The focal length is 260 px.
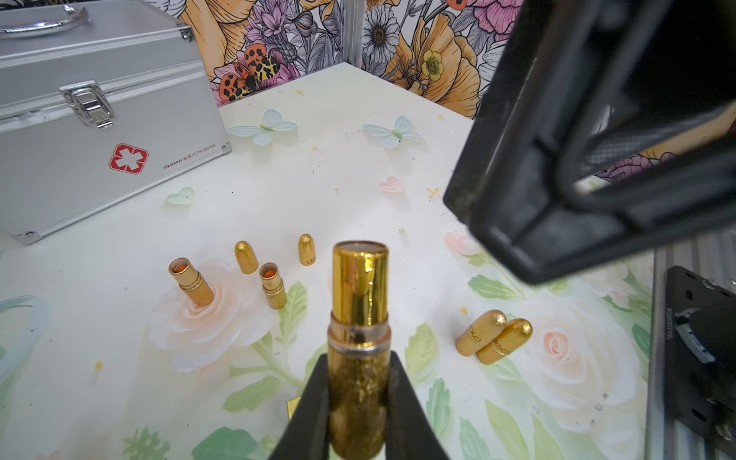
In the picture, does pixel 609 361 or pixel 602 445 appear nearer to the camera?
pixel 602 445

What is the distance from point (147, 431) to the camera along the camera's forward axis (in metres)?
0.206

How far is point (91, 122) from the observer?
277 mm

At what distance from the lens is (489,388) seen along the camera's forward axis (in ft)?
0.800

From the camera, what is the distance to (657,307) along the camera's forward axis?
314 mm

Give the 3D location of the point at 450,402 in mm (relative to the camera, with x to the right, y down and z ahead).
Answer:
(82, 153, 234)

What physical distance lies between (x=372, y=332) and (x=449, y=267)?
27.9 centimetres

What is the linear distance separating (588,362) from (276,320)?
0.326m

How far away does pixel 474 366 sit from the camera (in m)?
0.255

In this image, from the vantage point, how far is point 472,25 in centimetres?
53.3

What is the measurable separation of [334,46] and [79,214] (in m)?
0.654

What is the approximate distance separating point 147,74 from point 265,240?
22.2 centimetres

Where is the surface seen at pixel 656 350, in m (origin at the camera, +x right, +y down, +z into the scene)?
(0.323, 0.132, 0.281)

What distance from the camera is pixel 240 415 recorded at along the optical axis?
0.216 meters

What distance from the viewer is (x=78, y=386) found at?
8.66 inches

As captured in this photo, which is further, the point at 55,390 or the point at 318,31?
the point at 318,31

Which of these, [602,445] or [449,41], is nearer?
[602,445]
